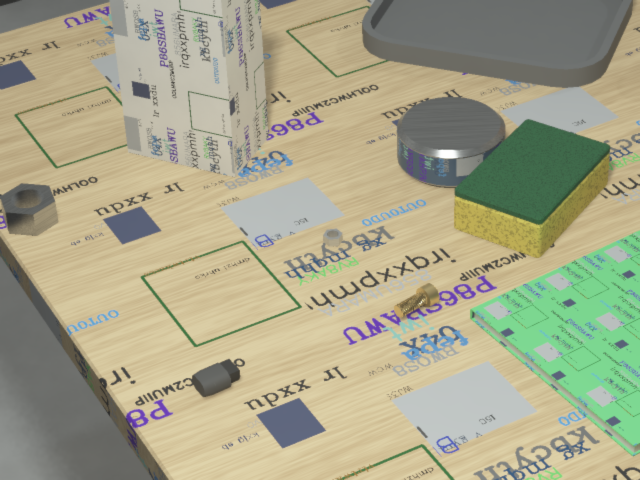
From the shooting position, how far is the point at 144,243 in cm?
132.5

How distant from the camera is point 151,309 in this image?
1.261 meters

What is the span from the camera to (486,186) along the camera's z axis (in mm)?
1303

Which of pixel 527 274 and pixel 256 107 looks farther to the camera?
pixel 256 107

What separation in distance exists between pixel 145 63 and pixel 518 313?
357 mm

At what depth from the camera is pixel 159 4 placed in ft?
4.332

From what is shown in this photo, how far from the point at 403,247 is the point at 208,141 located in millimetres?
184

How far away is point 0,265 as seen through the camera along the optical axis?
2569mm

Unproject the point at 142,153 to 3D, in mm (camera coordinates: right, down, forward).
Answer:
(-143, -70, 1416)

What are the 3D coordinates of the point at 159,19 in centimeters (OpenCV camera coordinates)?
(-12.1, -16.6, 132.9)

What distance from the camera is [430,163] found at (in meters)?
1.353

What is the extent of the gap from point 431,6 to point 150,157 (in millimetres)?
327

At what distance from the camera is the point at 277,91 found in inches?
58.63

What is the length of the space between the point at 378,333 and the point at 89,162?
318 mm

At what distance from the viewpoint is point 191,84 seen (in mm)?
1352

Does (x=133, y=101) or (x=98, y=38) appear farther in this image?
(x=98, y=38)

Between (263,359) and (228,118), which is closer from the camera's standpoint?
(263,359)
